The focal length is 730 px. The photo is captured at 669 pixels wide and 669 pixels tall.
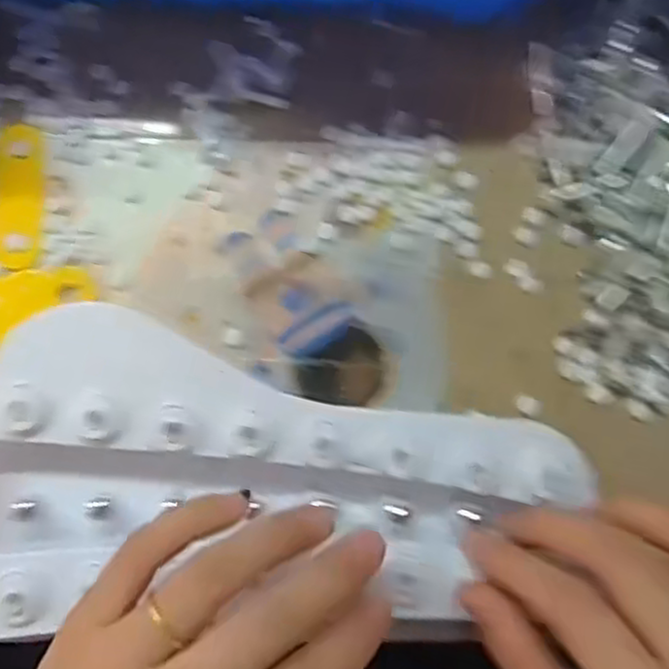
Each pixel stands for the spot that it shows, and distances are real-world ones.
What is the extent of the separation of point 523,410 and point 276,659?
0.15 metres

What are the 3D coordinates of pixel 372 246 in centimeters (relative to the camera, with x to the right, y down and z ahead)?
(1.5, -3.9, 32.1)

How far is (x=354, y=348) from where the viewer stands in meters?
0.32

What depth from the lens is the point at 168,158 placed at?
309 millimetres

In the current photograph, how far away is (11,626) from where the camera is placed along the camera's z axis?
25.4cm

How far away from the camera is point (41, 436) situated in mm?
257

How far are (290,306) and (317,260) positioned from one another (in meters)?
0.02

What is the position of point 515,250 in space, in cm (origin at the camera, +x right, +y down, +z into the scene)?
(7.7, -3.8, 33.3)

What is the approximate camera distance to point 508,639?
0.27 m

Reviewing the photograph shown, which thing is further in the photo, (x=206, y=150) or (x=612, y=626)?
(x=206, y=150)

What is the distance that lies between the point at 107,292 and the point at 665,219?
23.5cm

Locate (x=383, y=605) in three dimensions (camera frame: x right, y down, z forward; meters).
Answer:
(0.013, 0.083, 0.246)

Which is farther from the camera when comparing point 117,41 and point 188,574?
point 117,41

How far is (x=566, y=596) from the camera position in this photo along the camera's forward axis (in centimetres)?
25.5

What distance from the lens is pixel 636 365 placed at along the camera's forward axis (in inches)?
13.14

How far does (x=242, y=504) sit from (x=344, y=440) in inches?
2.18

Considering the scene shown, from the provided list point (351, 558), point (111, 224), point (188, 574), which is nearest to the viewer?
point (188, 574)

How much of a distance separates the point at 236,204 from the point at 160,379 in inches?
3.53

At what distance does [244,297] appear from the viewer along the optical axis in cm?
31.1

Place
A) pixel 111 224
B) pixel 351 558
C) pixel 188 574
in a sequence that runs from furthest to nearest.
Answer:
pixel 111 224
pixel 351 558
pixel 188 574

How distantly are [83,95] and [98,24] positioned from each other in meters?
0.03

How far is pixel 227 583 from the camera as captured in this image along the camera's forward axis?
218 millimetres

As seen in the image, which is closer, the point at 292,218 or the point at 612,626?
the point at 612,626
